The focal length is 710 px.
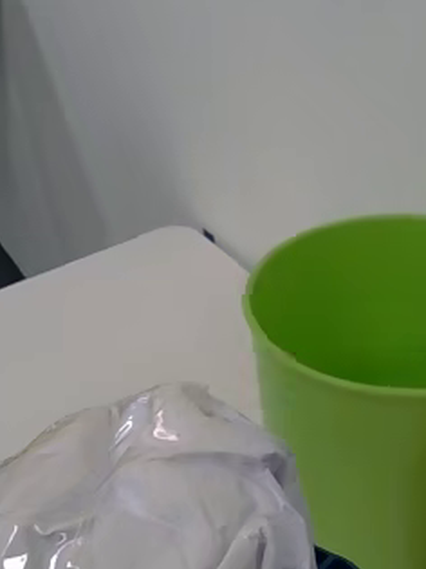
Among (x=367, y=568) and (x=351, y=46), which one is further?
(x=351, y=46)

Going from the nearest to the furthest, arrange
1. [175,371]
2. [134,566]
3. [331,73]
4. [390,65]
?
1. [134,566]
2. [390,65]
3. [331,73]
4. [175,371]

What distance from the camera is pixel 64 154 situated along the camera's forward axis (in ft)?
4.462

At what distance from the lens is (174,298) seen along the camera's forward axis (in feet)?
2.598

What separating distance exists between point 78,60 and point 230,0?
1.576 ft

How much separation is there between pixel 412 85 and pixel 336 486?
1.012ft

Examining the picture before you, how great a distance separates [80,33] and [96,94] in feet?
0.292

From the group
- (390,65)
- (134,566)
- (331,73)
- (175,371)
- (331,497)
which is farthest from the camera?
(175,371)

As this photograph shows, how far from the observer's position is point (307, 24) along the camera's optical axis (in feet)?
2.026

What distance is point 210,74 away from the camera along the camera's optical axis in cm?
78.4

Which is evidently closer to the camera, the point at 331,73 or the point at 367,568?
the point at 367,568

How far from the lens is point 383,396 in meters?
0.323

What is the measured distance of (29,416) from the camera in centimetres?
65.2

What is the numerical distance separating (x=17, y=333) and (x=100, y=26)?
1.538 feet

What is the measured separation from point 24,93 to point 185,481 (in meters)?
1.471

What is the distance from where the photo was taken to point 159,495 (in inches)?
3.98

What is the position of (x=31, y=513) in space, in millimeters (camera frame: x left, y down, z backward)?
(27, 34, -100)

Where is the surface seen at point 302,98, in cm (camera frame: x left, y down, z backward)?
(-7.7, -16.3, -65.7)

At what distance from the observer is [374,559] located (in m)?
0.396

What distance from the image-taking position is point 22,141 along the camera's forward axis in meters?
1.625

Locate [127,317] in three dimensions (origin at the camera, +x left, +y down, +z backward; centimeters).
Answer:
(9.4, 3.6, -77.3)

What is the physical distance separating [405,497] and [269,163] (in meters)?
0.444

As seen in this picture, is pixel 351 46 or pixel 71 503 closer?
pixel 71 503
